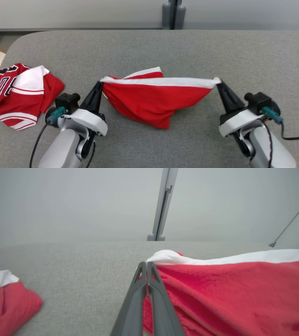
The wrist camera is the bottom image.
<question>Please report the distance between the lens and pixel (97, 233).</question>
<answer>Approximately 62.5 centimetres.</answer>
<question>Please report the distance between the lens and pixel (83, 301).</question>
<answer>Approximately 17.9 centimetres.</answer>
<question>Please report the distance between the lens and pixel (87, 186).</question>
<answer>Approximately 48.3 centimetres.</answer>
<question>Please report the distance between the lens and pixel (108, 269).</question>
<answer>Approximately 24.4 centimetres.</answer>
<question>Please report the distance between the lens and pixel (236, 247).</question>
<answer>Approximately 44.5 centimetres.</answer>
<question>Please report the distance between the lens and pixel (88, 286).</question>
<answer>Approximately 20.3 centimetres.</answer>
